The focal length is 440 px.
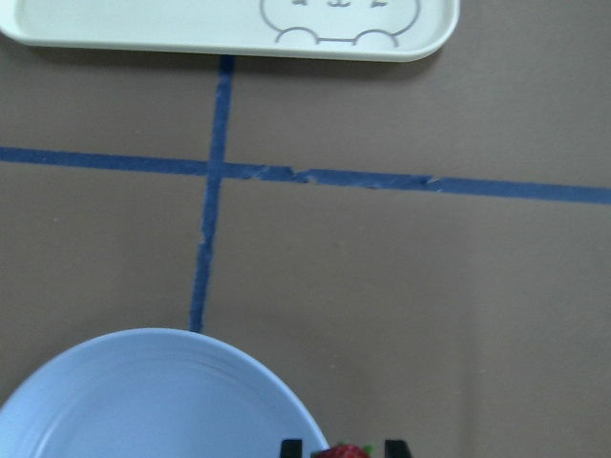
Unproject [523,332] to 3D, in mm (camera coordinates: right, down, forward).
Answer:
(120, 58, 245)

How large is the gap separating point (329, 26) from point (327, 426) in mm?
242

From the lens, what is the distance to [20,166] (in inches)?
11.22

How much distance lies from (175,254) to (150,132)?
8.1 cm

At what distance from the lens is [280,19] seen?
11.28 inches

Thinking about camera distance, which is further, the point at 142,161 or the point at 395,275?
the point at 142,161

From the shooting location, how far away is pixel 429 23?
27.7cm

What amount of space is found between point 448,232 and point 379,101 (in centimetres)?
9.1

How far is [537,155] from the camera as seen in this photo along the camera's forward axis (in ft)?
0.855

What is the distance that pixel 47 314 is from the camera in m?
0.268

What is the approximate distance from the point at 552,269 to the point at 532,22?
0.154 m

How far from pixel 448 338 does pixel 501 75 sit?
0.533 feet

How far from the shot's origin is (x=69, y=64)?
11.60 inches

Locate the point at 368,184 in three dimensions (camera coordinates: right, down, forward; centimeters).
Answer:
(3.8, -2.6, 26.7)

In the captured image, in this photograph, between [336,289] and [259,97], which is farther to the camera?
[259,97]

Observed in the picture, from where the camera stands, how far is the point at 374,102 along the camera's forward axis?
275mm

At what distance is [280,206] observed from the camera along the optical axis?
268 mm

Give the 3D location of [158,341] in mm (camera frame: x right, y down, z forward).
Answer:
(-81, 62, 239)

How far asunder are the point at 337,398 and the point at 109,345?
128 mm

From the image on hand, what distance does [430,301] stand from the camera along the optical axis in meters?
0.252

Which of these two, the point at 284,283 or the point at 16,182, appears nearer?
the point at 284,283
